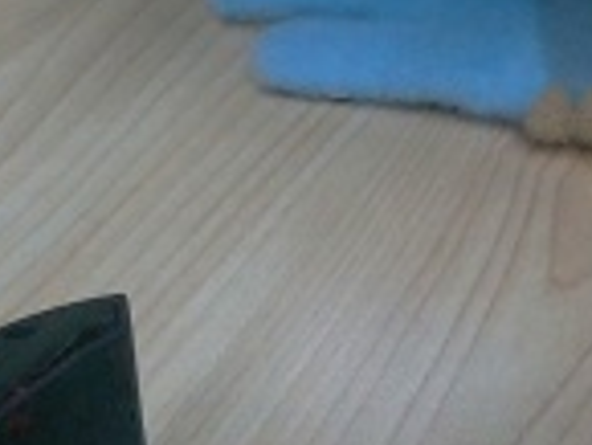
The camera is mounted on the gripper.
> What distance is there between pixel (389, 181) and pixel (377, 357)? (in millimeters) Reply in plain English.
Measured point to point, pixel (389, 181) and pixel (377, 357) are 39 millimetres apart.
> Compare the depth of pixel (389, 181) and pixel (377, 357). Which is farther? Reply in plain English.
Of pixel (389, 181) and pixel (377, 357), the one farther from the camera is pixel (389, 181).
> is pixel (398, 14) closer than 100 millimetres to the camera
nope
> Depth comparison between pixel (312, 46) and pixel (581, 87): which is farther? Reply in plain English.
Of pixel (312, 46) and pixel (581, 87), the more remote from the camera is pixel (312, 46).
